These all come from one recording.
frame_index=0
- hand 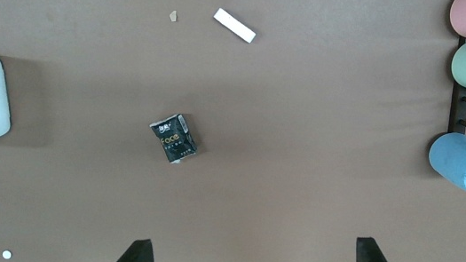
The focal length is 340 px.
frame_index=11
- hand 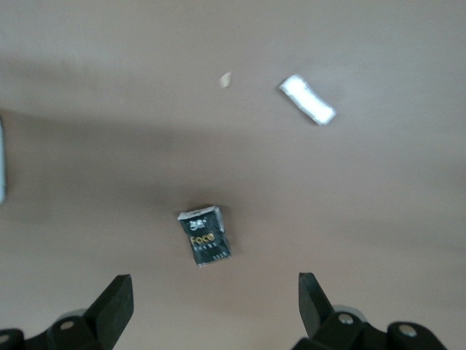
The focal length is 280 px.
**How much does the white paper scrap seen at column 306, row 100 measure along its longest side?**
7.3cm

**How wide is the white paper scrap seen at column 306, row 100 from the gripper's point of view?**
2.5cm

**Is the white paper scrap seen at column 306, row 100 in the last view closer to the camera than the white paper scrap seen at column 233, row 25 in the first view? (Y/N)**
Y

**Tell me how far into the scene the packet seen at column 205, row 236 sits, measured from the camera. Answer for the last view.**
35.8cm

